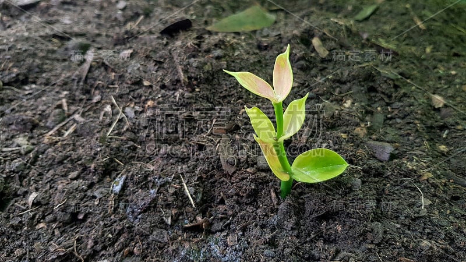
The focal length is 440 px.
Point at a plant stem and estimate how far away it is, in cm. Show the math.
Location: (281, 151)
Edges: (276, 103), (287, 195)
Apparent span = sqrt((287 - 276)^2 + (195 - 103)^2) = 93 px
True span: about 7.0 cm
Depth = focal length * true span / apparent span = 440 * 7.0 / 93 = 33.1 cm
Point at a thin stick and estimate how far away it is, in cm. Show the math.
Location: (187, 191)
Edges: (179, 174), (194, 208)
Apparent span = sqrt((194 - 179)^2 + (208 - 174)^2) = 37 px
True span: about 3.1 cm
Depth = focal length * true span / apparent span = 440 * 3.1 / 37 = 36.9 cm
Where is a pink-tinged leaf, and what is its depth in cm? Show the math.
Location: (282, 75)
Edges: (281, 101), (288, 45)
Apparent span = sqrt((288 - 281)^2 + (101 - 45)^2) = 56 px
True span: about 4.1 cm
Depth = focal length * true span / apparent span = 440 * 4.1 / 56 = 32.2 cm
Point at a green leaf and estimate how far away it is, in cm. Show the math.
Location: (244, 21)
Edges: (206, 28), (274, 16)
Apparent span = sqrt((274 - 206)^2 + (28 - 16)^2) = 69 px
True span: about 8.3 cm
Depth = focal length * true span / apparent span = 440 * 8.3 / 69 = 52.9 cm
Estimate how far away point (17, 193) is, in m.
0.38
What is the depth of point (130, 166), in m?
0.39
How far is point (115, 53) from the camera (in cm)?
49.9
